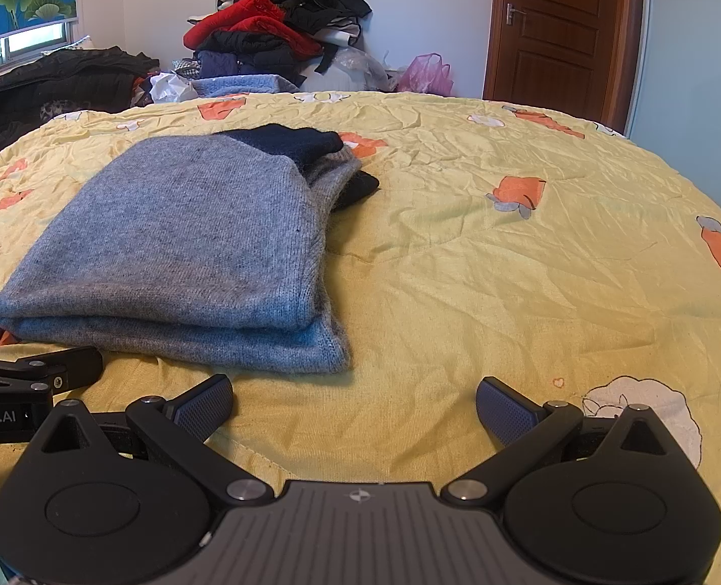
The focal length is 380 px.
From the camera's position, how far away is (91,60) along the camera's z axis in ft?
2.131

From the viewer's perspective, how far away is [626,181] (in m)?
0.370

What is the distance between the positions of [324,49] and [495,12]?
1082 millimetres

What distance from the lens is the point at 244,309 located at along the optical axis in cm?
14.5

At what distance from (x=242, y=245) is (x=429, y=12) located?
2.384 m

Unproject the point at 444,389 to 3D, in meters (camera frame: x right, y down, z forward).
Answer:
(0.034, 0.040, 0.147)

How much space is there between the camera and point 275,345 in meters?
0.147

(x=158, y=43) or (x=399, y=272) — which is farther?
(x=158, y=43)

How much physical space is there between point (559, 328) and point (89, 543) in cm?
19.8

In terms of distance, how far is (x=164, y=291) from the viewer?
149mm

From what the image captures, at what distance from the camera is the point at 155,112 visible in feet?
1.973

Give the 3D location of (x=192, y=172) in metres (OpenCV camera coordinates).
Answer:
(-0.109, -0.077, 0.218)

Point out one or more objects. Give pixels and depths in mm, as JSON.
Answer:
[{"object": "loose navy sleeve", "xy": [302, 143], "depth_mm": 251}]

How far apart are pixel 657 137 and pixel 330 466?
1.356 meters

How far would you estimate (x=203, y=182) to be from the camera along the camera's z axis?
212 mm

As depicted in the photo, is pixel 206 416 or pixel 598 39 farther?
pixel 598 39

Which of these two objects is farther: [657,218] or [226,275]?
[657,218]

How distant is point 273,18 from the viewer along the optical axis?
140.9 cm
